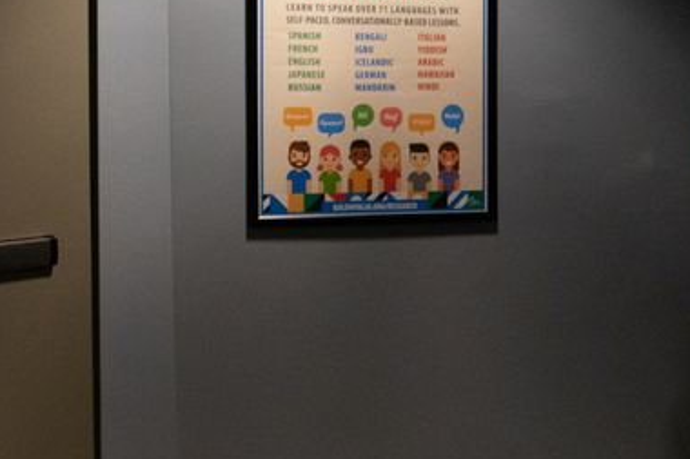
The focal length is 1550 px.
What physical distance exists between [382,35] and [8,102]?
3.31ft

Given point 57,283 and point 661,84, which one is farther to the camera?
point 661,84

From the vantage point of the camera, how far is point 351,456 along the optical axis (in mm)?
3826

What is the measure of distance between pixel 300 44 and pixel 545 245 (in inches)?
32.0

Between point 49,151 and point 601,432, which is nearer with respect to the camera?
point 49,151

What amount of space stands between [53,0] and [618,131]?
1511 millimetres

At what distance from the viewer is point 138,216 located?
355 cm

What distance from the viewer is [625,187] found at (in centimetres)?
395

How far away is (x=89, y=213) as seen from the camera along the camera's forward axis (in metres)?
3.33

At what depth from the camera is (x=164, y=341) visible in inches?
143

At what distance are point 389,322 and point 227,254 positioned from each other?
1.45ft

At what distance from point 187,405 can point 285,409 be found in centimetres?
24

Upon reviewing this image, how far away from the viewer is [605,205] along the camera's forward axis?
3.94m

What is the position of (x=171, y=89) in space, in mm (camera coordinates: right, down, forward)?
(-402, -325, 3626)

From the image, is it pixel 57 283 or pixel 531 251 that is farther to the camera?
pixel 531 251

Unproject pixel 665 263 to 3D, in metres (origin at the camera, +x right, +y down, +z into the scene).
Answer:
(0.84, 0.09, 4.00)

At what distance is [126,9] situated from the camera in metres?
3.48

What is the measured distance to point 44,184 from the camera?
3.20 m

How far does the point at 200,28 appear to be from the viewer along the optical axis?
143 inches

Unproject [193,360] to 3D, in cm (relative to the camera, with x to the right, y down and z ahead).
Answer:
(-36, 31, 368)

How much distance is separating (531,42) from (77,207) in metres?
1.26
